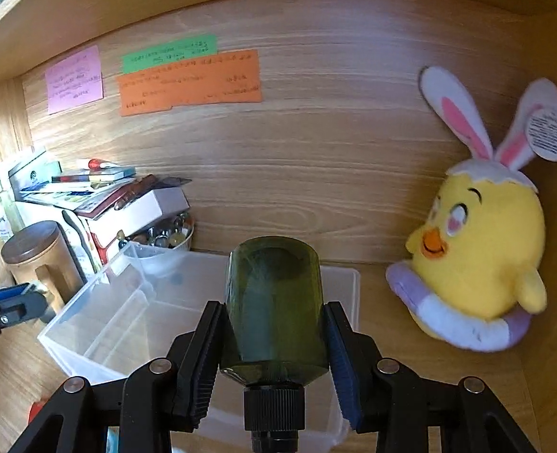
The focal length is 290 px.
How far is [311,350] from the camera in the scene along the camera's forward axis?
0.09m

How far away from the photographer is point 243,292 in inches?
4.25

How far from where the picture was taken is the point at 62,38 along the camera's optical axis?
24.6 centimetres

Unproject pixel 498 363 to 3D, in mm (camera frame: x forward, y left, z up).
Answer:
(219, -231, -139)

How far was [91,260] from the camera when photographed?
341 mm

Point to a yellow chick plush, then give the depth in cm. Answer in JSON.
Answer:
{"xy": [482, 255], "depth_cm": 19.4}

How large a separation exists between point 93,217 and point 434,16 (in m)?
0.46

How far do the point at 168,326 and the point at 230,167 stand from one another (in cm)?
20.8

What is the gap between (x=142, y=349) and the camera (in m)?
0.27

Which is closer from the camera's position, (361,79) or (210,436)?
(210,436)

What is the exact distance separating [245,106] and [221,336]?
29.1cm

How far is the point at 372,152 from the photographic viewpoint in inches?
12.64

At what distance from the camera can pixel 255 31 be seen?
0.28 metres

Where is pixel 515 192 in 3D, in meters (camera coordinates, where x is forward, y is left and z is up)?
(0.185, -0.196, 0.030)

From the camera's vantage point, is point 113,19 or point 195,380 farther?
point 113,19

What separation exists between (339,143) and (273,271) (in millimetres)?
253

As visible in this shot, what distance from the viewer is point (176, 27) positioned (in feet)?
0.94

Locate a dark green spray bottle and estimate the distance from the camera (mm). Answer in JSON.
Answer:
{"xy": [274, 303], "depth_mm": 102}

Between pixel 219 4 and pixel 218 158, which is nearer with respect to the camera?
pixel 219 4
